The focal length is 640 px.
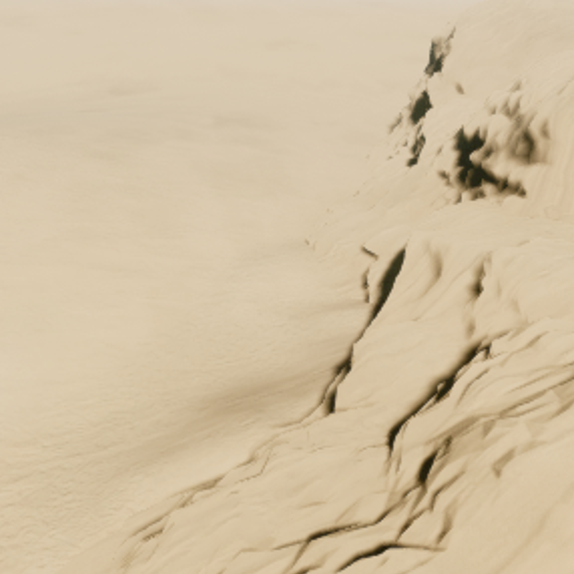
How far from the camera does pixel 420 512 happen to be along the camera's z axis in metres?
15.1

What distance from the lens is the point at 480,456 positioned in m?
14.4

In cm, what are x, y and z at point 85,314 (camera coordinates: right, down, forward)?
(-1101, 143, 3581)

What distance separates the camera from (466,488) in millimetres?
14075

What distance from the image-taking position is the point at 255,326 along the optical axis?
121 feet

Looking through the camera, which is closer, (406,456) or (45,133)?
(406,456)

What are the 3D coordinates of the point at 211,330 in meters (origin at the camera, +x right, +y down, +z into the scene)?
(-4.19, 2.38, 36.56)

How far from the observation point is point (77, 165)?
159 feet

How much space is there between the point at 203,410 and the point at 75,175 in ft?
80.0

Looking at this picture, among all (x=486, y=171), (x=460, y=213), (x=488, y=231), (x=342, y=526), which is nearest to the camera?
(x=342, y=526)

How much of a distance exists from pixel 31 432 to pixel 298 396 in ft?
40.1

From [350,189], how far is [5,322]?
31.6 metres

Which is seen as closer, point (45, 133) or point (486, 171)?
point (486, 171)

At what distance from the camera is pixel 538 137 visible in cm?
2993

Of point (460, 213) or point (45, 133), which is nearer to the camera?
point (460, 213)

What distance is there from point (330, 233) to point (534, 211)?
15964 millimetres

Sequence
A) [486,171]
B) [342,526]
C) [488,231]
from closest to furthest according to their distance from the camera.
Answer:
[342,526], [488,231], [486,171]

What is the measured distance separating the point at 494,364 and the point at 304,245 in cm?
2819

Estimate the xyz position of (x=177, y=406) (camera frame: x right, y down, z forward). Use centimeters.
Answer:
(-519, 568, 3124)

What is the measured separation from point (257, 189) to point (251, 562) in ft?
127

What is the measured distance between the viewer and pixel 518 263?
73.5 feet

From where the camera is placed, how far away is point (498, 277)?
23.2m

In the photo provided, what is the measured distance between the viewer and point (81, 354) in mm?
33790
